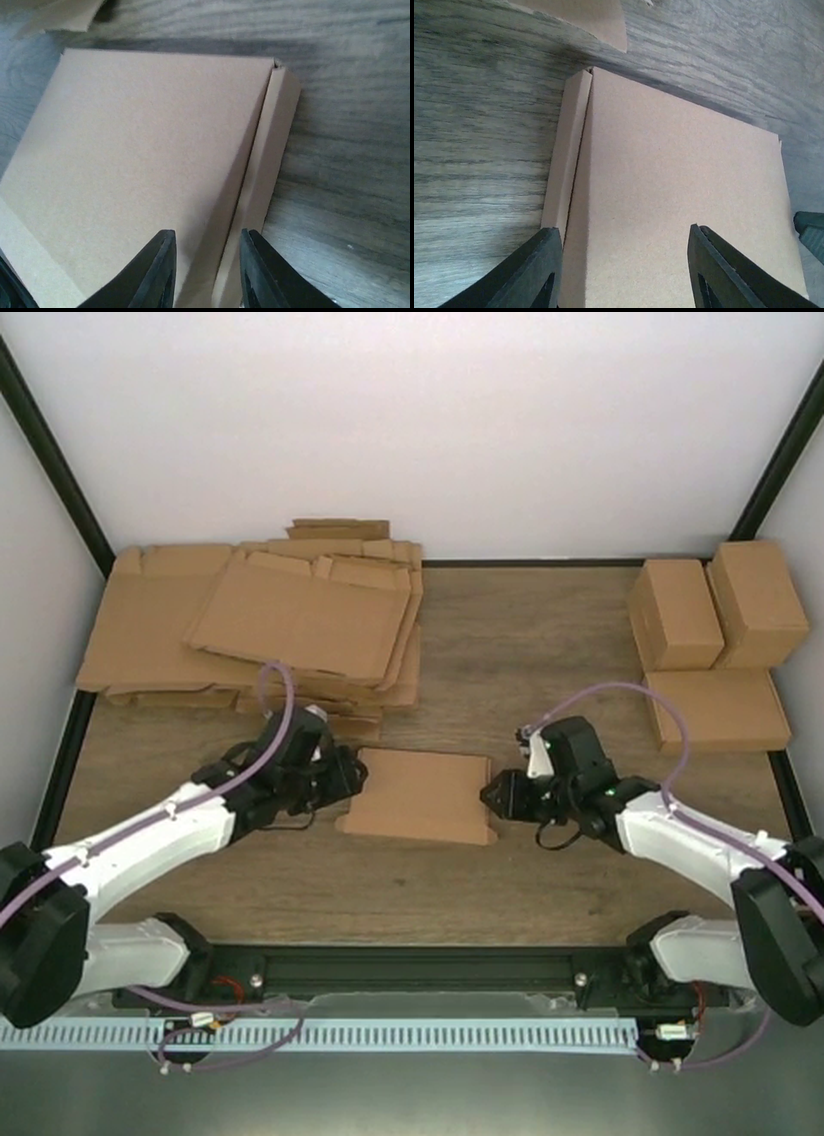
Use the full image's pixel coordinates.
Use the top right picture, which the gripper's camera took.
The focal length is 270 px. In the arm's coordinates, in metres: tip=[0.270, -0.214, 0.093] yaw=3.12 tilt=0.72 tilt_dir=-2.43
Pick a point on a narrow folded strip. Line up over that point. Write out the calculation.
Narrow folded strip: at (565, 162)
Spot straight below the gripper: (572, 214)
Gap right in the image ≈ 0.001 m
Gap up in the image ≈ 0.026 m
Image right, in the arm's axes = (cos(yaw), sin(yaw)) = (cos(3.12), sin(3.12)) = (-1.000, 0.022)
Image up, in the arm's axes = (-sin(yaw), cos(yaw)) = (-0.022, -1.000)
Move = gap right * image right + gap up * image up = 0.001 * (-1.000, 0.022) + 0.026 * (-0.022, -1.000) = (-0.002, -0.026) m
Target = tip + move = (0.270, -0.214) + (-0.002, -0.026) = (0.268, -0.240) m
Distance to move = sqrt((-0.002)^2 + (-0.026)^2) = 0.026 m
Lined up to begin with (within 0.02 m)? 0.026 >= 0.02, so no
